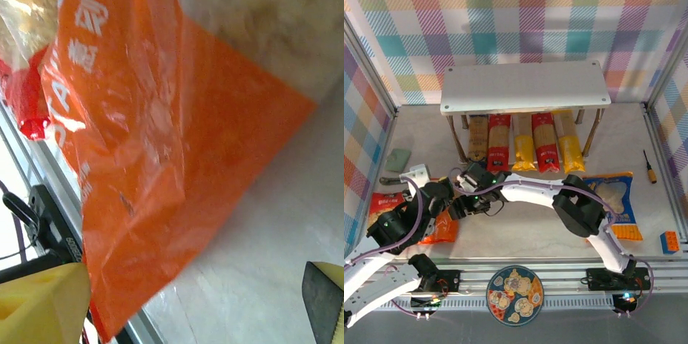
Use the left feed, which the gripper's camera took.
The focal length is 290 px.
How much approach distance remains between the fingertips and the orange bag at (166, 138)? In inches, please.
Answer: around 1.3 inches
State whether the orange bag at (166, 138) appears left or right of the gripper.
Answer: left
